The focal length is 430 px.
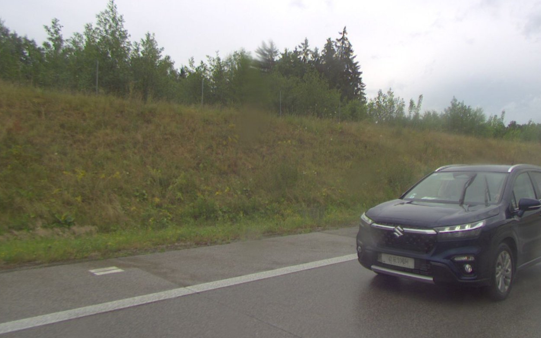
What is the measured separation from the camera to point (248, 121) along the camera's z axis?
20411 millimetres

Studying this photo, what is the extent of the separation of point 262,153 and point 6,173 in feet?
31.0

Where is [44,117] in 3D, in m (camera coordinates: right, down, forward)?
(-7.44, -1.63, 14.10)

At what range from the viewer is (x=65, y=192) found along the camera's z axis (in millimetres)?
11312

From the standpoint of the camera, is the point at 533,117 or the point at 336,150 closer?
the point at 336,150

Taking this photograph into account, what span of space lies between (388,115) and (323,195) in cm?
1965

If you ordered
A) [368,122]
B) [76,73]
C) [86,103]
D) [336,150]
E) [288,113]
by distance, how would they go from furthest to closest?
[368,122]
[288,113]
[336,150]
[76,73]
[86,103]

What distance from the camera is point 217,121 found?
19.2 m

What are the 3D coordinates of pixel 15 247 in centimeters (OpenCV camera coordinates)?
(-483, 142, 813)

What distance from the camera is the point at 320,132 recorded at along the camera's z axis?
23099 millimetres

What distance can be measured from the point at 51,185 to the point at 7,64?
9300 mm

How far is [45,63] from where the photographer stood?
19.4 m

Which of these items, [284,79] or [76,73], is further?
[284,79]

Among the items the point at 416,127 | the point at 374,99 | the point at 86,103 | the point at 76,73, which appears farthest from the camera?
the point at 374,99

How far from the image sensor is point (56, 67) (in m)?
19.0

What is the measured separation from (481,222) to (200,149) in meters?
12.4

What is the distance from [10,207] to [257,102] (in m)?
16.0

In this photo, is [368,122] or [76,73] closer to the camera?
[76,73]

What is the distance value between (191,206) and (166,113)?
6062 mm

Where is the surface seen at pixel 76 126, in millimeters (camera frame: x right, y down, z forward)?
(-6573, -1376, 14476)

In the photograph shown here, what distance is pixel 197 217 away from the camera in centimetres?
1280

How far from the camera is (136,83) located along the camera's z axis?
20137 mm

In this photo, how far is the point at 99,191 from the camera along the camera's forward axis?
12000mm
